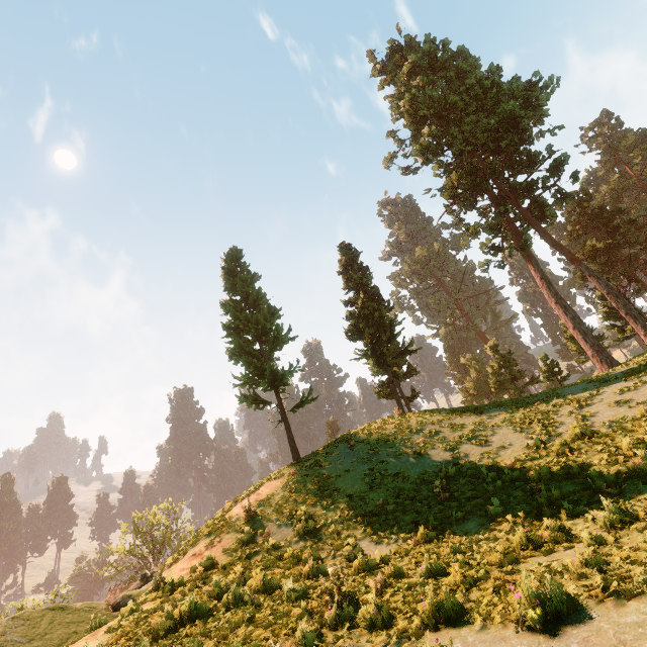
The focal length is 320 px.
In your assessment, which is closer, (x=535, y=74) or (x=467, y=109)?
(x=535, y=74)

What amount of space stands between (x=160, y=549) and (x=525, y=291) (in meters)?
83.3

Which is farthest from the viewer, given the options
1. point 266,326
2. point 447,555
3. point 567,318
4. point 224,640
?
point 567,318

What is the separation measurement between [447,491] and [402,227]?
221 ft

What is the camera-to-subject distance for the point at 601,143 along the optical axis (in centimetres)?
5703

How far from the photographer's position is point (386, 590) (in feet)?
22.2

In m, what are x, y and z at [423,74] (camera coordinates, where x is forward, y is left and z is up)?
(33.72, -10.38, 25.97)

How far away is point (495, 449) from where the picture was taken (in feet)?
43.7

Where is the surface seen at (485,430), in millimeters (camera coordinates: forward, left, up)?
(15367, -7708, -5066)

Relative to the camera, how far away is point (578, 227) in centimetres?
4075

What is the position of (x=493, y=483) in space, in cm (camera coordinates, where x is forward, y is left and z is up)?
(1077, -567, -533)

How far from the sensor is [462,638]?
4.35 metres

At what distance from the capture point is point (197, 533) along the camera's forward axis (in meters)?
14.5

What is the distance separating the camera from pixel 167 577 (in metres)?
9.97

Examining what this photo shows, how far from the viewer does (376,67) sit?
3812 cm

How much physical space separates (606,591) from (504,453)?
9403 mm

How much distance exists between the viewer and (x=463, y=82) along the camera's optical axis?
32.1m

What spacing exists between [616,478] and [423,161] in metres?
31.7

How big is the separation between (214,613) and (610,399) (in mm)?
15383

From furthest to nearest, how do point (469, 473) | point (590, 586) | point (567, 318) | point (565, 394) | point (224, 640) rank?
point (567, 318), point (565, 394), point (469, 473), point (224, 640), point (590, 586)

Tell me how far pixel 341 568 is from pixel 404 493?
4.40m

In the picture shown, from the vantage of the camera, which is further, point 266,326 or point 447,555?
point 266,326

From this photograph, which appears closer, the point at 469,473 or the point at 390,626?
the point at 390,626
